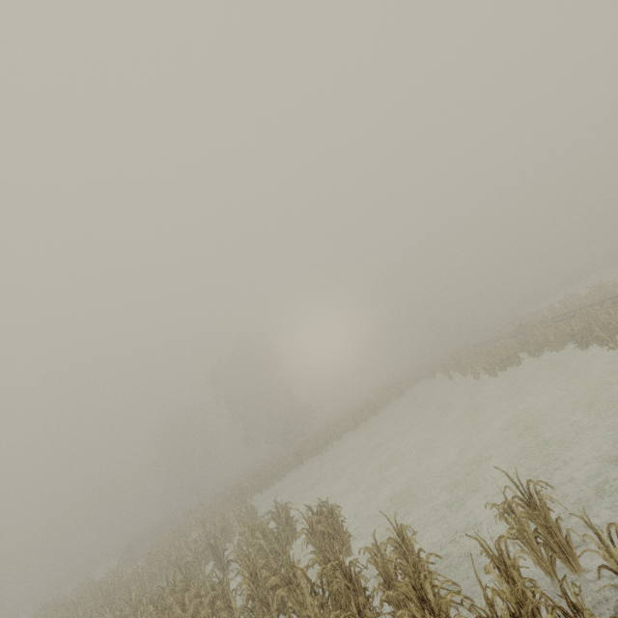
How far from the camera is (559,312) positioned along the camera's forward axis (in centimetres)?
2717

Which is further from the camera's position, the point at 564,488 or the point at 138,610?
the point at 138,610

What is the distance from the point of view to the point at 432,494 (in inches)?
427

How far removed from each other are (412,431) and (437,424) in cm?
219

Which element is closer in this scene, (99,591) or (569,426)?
(569,426)

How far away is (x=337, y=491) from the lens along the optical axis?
1691 cm

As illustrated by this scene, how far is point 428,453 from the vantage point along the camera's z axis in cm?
1501

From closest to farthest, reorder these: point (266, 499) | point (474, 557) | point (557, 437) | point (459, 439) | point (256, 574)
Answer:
point (474, 557) → point (256, 574) → point (557, 437) → point (459, 439) → point (266, 499)

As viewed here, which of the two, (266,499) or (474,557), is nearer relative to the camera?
(474,557)

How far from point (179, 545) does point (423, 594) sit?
1914 cm

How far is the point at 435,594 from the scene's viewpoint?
15.4 ft

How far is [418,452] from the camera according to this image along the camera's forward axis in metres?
15.9

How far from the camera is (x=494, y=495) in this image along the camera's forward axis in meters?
8.73

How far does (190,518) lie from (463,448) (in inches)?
1113

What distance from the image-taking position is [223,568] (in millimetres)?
13766

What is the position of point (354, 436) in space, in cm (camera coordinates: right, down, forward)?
(444, 1238, 2991)

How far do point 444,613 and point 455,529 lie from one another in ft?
16.8

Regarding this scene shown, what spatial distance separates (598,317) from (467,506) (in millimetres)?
13294

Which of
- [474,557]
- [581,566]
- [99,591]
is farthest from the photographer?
[99,591]
